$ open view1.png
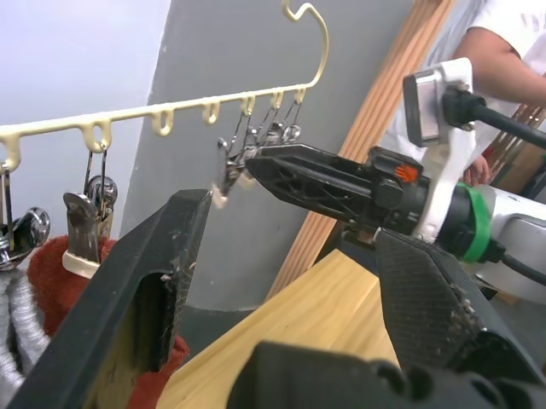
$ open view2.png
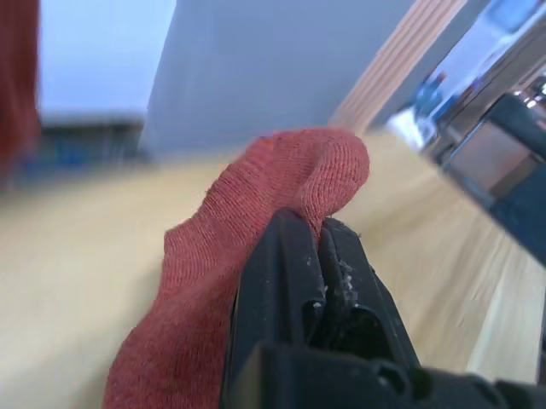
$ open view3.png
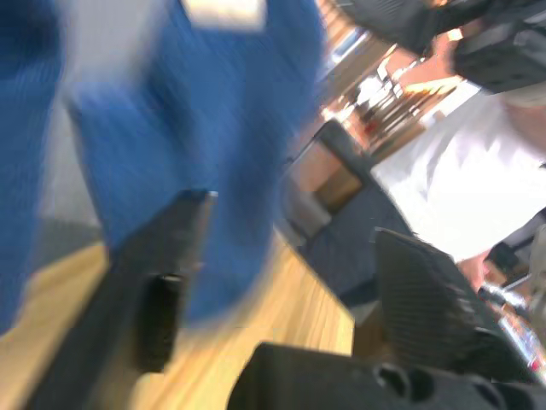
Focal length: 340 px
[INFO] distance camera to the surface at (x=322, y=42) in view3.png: 129 millimetres.
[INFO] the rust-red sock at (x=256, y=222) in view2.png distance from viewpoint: 111 millimetres.
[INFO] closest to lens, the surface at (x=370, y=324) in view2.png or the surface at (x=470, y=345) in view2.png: The surface at (x=370, y=324) in view2.png.
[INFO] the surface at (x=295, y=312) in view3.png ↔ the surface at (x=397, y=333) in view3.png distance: 400 millimetres.
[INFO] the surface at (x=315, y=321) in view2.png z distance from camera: 62 millimetres.
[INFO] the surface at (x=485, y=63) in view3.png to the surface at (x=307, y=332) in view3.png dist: 386 millimetres.
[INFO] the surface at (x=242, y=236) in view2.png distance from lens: 112 millimetres.
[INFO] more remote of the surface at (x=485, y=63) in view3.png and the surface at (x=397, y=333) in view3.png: The surface at (x=485, y=63) in view3.png.
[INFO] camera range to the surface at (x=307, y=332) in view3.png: 454 millimetres.
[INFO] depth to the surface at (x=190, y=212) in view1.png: 78 millimetres.
